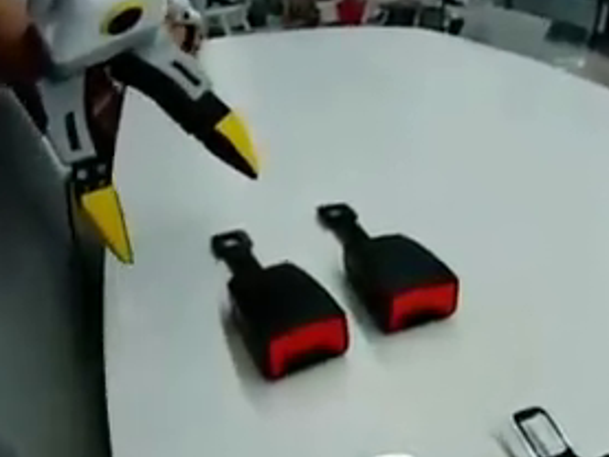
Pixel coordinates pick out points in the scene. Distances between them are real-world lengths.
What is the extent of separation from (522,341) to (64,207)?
39.6 cm

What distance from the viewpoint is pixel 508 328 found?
0.272 m

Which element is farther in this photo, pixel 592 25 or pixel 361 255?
pixel 592 25

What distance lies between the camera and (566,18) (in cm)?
443.6

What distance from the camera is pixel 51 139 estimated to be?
0.256 m

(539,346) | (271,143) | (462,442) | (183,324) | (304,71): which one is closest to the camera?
(462,442)

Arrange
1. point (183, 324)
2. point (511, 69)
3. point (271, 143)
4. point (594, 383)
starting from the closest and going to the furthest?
point (594, 383)
point (183, 324)
point (271, 143)
point (511, 69)

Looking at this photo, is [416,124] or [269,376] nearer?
[269,376]

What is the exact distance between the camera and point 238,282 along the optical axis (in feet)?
0.901

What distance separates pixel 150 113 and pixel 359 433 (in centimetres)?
68.5

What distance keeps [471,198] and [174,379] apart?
1.031 ft

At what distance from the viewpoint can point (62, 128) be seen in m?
0.259

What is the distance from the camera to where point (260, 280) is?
0.891 ft

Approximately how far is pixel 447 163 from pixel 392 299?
28.8 centimetres

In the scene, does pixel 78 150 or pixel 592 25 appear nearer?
pixel 78 150

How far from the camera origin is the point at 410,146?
1.797 ft

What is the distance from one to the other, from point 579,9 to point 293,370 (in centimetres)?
575.4

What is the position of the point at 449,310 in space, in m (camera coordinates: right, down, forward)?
(0.089, 0.049, 0.274)

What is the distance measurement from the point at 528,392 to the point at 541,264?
0.452 feet

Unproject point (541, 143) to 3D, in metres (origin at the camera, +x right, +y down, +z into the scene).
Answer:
(0.319, -0.134, 0.586)

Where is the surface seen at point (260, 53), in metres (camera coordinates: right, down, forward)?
(-0.127, -0.474, 1.194)

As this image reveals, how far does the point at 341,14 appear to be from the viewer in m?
5.003

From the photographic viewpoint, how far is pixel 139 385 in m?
0.245
